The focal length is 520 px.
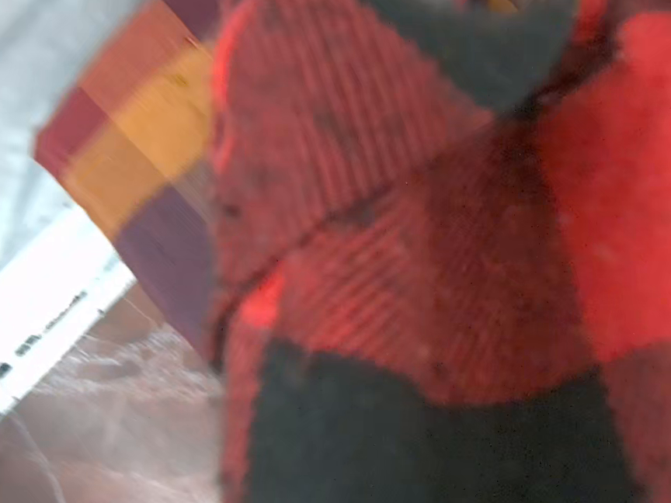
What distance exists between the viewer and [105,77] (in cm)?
25.3

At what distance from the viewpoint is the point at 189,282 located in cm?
23.9

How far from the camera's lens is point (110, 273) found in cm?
27.9

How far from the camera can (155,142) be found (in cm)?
24.7

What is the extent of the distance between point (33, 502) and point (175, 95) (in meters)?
0.182

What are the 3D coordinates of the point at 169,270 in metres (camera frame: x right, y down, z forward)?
(-0.069, 0.008, 0.242)

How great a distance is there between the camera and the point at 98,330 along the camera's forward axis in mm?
268

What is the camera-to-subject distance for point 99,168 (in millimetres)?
252

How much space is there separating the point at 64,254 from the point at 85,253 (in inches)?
0.60

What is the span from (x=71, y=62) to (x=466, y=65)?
0.266 m

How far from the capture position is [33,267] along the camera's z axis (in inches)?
12.29

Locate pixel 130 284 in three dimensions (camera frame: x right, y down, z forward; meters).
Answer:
(-0.095, 0.016, 0.269)

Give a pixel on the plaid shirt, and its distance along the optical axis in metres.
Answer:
(140,137), 0.249 metres

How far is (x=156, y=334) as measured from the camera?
0.263 metres
